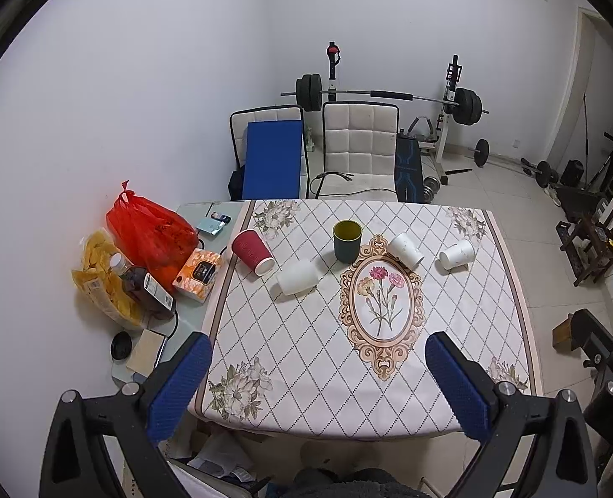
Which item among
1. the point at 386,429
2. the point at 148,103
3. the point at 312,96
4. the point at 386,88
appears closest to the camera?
the point at 386,429

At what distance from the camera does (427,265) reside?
0.649 m

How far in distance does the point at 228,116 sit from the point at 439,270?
124.5 centimetres

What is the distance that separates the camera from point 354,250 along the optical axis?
0.636 meters

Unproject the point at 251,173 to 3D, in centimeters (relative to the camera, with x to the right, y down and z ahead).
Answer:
(-28.1, -38.3, 125.4)

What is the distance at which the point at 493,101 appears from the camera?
168.6cm

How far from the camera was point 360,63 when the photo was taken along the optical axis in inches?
68.13

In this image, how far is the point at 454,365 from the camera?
0.084 metres

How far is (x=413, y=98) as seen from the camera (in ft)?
5.572

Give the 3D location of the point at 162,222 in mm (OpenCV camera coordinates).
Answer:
(-399, -74, 634)

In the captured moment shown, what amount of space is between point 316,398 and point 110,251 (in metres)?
0.573

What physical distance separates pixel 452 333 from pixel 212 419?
0.594m

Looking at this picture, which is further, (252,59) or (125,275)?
(252,59)

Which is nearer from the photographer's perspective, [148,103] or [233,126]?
[148,103]

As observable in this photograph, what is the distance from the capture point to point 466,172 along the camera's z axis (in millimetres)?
2067

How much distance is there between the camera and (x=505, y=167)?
6.947 feet

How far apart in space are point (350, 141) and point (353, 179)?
0.215 meters

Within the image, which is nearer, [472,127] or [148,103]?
[148,103]

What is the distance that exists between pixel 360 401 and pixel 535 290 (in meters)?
1.658

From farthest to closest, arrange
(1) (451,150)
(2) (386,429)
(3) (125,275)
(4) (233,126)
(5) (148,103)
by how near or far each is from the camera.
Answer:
(1) (451,150) → (4) (233,126) → (5) (148,103) → (3) (125,275) → (2) (386,429)

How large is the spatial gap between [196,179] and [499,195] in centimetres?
239.4

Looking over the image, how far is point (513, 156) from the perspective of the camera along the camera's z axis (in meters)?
2.092

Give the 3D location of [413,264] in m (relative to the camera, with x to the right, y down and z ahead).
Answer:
(0.272, 0.040, 0.618)
